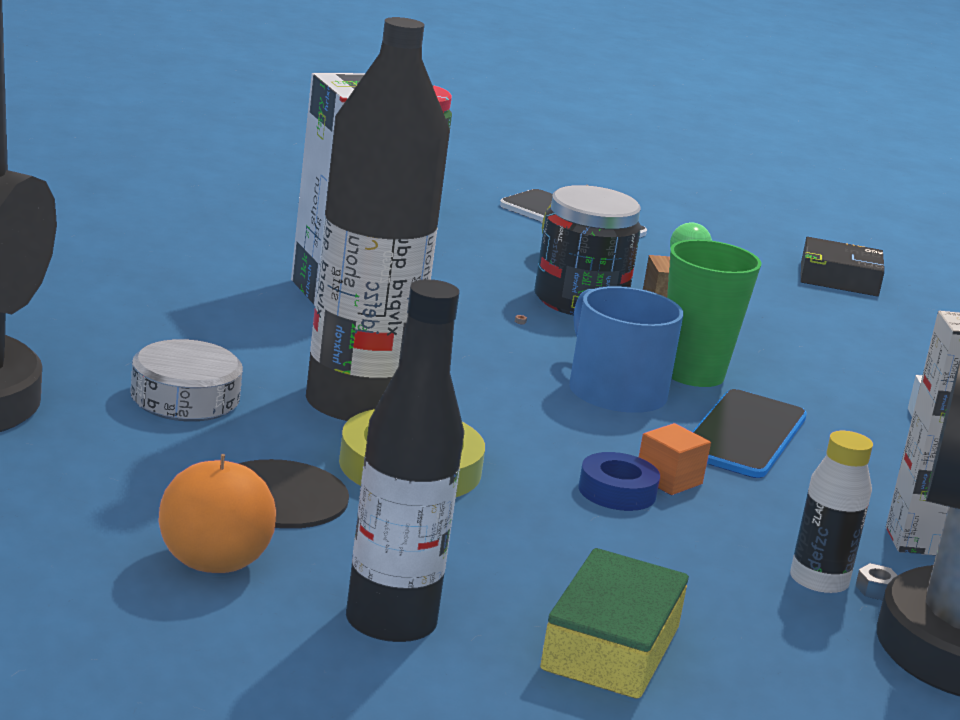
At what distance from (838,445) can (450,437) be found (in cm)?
30.4

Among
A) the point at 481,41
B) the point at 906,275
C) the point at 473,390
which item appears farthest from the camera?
the point at 481,41

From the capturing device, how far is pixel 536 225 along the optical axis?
200.7 cm

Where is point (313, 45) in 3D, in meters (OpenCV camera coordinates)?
(-0.222, -0.419, 2.561)

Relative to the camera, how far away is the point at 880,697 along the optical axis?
1.24 meters

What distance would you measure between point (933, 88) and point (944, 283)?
0.87 metres

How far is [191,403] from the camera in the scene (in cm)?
146.5

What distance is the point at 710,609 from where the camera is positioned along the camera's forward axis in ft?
4.32

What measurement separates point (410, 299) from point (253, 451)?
1.083 feet

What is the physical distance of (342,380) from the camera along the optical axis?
59.12 inches

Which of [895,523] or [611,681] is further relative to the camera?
[895,523]

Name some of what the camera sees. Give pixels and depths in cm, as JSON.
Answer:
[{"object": "cube", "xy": [676, 457], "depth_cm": 145.6}, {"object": "bottle", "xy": [834, 515], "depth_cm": 133.6}]

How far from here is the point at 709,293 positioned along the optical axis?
162.6 centimetres

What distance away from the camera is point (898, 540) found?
143.3cm

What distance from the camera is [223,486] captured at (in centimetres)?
124.2

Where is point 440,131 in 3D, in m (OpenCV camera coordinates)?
(-0.030, -0.172, 1.444)

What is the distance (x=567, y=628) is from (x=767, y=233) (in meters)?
0.97

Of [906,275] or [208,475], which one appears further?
[906,275]
